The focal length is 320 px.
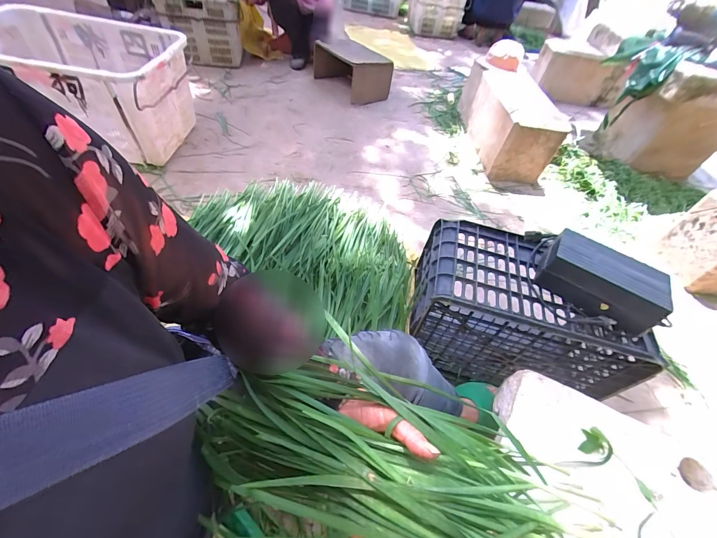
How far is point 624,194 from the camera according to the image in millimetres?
1453

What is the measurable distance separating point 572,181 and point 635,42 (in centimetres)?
69.7

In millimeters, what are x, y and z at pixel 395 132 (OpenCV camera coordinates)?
(199, -726, 1673)

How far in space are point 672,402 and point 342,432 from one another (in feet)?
3.549

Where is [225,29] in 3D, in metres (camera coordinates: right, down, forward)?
(-0.644, -1.155, 1.522)

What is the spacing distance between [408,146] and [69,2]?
7.187 ft

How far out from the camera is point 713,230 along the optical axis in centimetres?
110.9

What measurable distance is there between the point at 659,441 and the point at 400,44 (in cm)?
272.1

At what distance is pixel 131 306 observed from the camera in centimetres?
18.1

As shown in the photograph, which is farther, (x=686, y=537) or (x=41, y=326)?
(x=686, y=537)

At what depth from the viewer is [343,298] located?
82.9cm

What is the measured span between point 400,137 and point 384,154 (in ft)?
0.664

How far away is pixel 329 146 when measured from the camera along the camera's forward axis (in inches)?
61.00

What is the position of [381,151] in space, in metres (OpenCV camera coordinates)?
(0.114, -0.580, 1.562)

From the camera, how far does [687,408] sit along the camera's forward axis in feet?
2.857

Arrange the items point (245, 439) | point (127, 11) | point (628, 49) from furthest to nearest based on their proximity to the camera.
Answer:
1. point (127, 11)
2. point (628, 49)
3. point (245, 439)

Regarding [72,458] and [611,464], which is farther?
[611,464]

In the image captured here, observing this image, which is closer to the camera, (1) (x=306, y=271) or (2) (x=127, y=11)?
(1) (x=306, y=271)

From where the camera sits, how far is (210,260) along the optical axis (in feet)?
0.947

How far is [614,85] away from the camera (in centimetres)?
210.4

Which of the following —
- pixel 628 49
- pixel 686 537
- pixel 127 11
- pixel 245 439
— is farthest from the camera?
pixel 127 11

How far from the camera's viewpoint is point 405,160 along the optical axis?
1.519m

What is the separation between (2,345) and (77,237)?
54 mm
